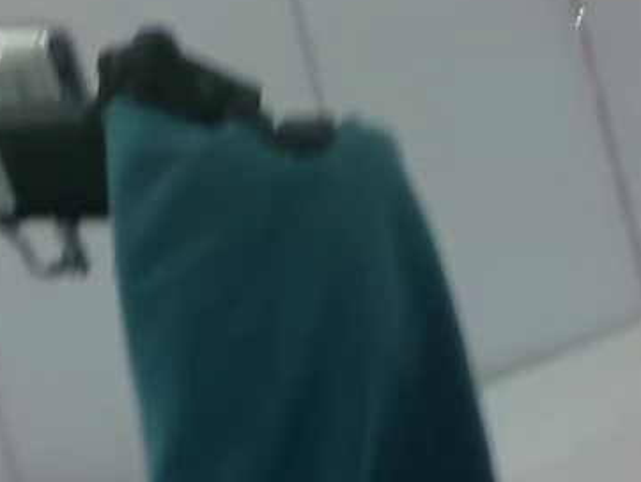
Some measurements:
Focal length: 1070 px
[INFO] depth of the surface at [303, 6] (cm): 108
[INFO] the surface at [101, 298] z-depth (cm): 93
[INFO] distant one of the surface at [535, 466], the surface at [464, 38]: surface at [464, 38]
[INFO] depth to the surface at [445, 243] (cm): 115
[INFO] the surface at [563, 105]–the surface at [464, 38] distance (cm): 16
